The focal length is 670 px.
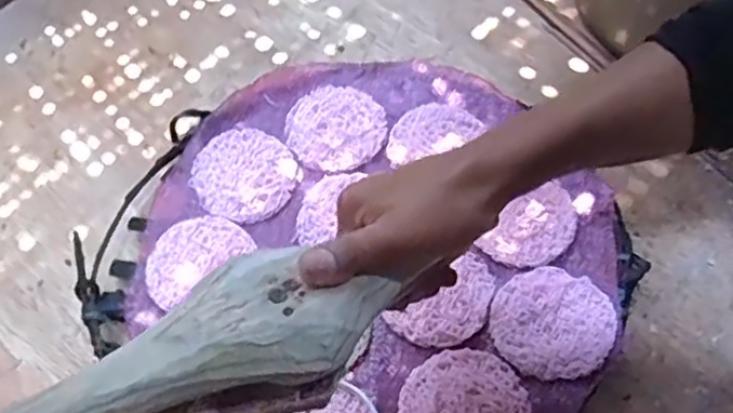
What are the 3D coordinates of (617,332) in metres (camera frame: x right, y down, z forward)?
(0.165, 0.083, 0.429)

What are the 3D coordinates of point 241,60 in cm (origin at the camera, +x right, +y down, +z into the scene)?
(-11.0, -12.8, 60.5)

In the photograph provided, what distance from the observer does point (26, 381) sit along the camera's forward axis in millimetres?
459

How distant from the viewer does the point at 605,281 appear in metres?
0.46

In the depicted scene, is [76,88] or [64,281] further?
[76,88]

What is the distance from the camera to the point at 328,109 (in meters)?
0.55

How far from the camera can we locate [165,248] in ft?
1.59

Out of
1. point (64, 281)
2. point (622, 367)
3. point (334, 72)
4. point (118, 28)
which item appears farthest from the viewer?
point (118, 28)

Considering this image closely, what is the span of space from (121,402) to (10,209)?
35.7cm

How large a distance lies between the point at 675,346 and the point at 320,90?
0.33 metres

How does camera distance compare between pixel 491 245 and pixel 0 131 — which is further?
pixel 0 131

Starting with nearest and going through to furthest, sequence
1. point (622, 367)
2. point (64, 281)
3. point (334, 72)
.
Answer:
1. point (622, 367)
2. point (64, 281)
3. point (334, 72)

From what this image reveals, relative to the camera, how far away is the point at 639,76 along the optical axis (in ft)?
1.04

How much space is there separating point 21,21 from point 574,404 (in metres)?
0.58

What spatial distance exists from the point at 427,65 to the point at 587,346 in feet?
0.88

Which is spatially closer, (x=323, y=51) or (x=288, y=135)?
(x=288, y=135)

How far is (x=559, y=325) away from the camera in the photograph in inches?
17.22

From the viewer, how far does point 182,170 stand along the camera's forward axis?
0.53m

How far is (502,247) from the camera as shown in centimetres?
47.8

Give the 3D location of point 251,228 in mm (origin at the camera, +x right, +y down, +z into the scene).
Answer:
(-86, 18, 503)

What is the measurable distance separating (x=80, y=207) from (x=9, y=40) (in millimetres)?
203

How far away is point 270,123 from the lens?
546mm

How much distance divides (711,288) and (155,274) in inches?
15.67
